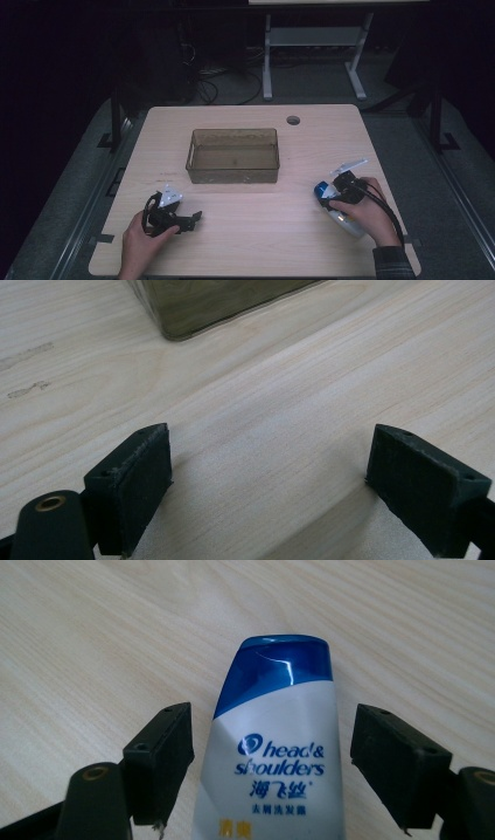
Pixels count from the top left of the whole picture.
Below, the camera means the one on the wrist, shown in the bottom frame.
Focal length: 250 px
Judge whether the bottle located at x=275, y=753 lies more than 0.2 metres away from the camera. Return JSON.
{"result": false}
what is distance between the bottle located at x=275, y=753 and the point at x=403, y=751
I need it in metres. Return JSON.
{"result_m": 0.041}
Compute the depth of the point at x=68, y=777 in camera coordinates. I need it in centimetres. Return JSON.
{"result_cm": 12.7}
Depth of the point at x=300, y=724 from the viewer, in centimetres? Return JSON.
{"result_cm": 9.6}
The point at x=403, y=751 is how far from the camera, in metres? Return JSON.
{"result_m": 0.070}
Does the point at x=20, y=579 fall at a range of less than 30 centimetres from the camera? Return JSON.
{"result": true}
